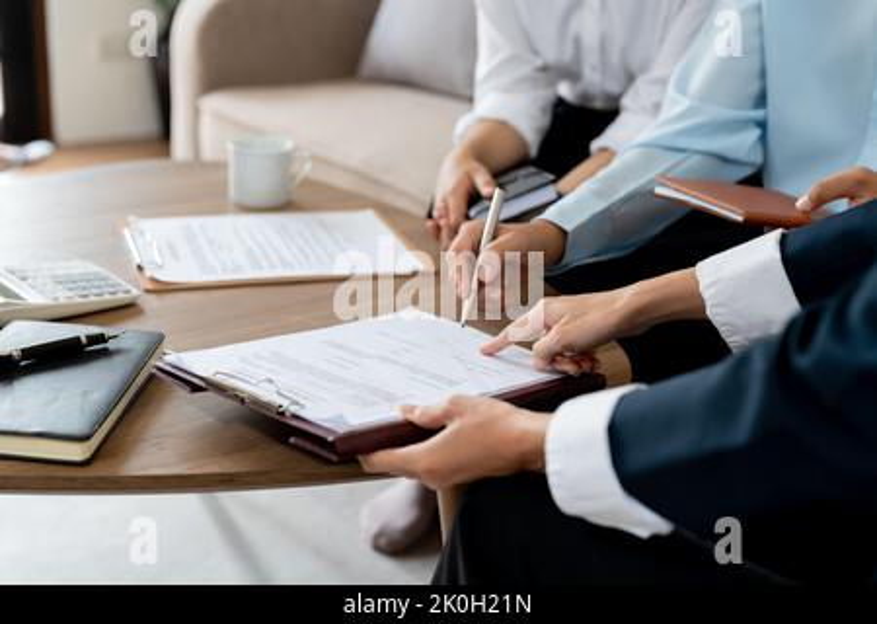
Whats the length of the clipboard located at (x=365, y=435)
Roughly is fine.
0.4m

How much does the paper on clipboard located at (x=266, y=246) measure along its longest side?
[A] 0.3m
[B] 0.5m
[A]

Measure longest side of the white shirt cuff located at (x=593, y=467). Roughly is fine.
0.1m

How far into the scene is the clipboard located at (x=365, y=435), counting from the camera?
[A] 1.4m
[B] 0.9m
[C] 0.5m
[A]

